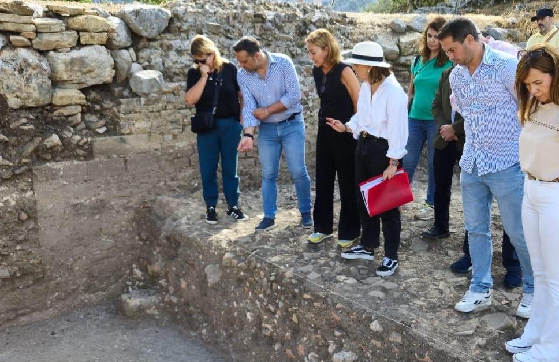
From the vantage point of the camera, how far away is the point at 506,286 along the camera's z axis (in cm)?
403

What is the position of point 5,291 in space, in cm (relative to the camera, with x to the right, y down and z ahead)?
(-262, 106, 538)

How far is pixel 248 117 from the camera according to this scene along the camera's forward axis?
4883 mm

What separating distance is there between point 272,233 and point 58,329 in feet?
7.51

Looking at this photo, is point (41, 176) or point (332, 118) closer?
point (332, 118)

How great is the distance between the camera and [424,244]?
15.6ft

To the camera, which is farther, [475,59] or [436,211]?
[436,211]

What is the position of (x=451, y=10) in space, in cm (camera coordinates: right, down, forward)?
(397, -394, 1326)

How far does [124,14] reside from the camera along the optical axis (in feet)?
19.2

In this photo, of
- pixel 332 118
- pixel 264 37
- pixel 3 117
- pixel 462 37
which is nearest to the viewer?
pixel 462 37

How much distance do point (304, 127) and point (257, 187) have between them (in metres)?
1.84

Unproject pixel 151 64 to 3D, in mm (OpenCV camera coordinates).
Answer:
(-1374, -1247, 6048)

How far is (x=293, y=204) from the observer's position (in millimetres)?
6051

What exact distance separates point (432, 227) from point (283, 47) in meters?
3.13

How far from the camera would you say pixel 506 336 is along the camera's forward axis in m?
3.38

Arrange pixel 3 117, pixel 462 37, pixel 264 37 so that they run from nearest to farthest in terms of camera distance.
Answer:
pixel 462 37
pixel 3 117
pixel 264 37

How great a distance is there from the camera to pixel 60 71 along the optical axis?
5.48m

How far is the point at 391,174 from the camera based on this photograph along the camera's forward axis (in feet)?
13.1

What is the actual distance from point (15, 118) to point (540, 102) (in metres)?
4.57

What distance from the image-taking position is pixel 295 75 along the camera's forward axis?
15.8ft

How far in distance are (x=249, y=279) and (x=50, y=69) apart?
9.30 feet

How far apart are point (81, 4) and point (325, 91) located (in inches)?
116

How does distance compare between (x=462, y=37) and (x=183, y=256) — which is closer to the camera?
(x=462, y=37)
